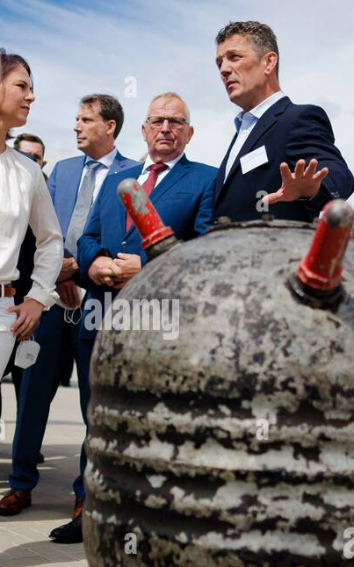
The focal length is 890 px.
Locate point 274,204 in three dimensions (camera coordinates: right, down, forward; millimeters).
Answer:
(387, -311, 3602)

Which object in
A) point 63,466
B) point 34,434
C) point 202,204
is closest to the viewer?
point 202,204

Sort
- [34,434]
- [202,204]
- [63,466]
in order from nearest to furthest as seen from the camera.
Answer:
[202,204]
[34,434]
[63,466]

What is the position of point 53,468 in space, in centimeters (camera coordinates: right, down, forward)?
(-109, 163, 769)

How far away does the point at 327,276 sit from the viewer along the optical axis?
2.12 meters

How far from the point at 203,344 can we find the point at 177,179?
9.31ft

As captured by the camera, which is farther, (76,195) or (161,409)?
(76,195)

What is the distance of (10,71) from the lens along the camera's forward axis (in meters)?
4.06

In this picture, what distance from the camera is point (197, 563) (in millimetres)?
2124

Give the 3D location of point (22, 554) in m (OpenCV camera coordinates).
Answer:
(-0.86, 1.51, 4.81)

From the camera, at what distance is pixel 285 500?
2.09 meters

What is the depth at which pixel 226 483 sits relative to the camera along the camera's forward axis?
211 cm

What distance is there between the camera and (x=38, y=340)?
5968mm

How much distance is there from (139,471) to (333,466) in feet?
1.61

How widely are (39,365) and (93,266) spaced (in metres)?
1.56

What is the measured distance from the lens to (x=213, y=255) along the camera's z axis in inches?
93.0

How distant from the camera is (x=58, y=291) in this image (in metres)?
5.68

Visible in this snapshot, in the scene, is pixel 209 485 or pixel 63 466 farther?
pixel 63 466

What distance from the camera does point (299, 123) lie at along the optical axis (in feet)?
12.2

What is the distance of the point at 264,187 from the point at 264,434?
1765 millimetres

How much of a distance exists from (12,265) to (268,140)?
1.31 m

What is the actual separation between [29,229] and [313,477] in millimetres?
3480

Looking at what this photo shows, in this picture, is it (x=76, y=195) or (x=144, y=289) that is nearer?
(x=144, y=289)
